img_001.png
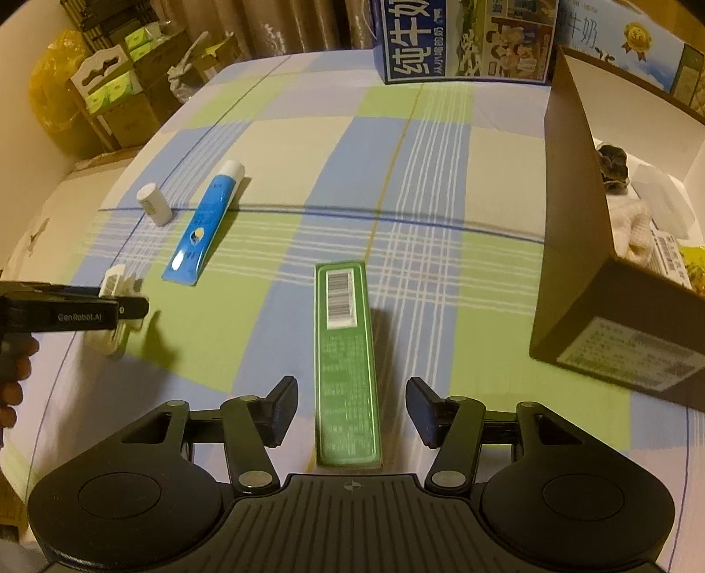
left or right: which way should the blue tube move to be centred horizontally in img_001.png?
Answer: right
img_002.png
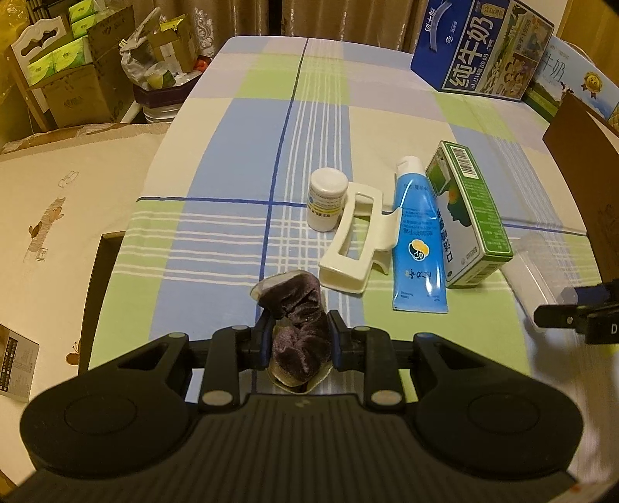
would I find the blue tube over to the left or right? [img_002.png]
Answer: right
